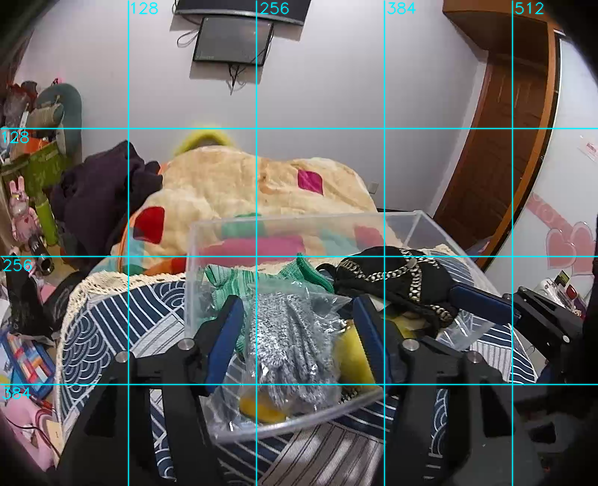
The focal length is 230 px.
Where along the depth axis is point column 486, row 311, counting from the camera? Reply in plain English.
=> Around 115 mm.
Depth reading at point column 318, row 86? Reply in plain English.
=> 1189 mm.
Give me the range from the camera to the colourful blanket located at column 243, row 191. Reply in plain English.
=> 579 mm, roughly.
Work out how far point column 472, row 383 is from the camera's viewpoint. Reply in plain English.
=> 49 mm, roughly.
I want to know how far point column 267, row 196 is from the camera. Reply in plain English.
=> Around 577 mm.
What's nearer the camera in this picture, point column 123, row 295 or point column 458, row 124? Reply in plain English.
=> Point column 123, row 295, it seems.
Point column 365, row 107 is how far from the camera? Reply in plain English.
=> Approximately 1345 mm.
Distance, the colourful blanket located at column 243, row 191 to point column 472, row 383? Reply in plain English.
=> 595 mm
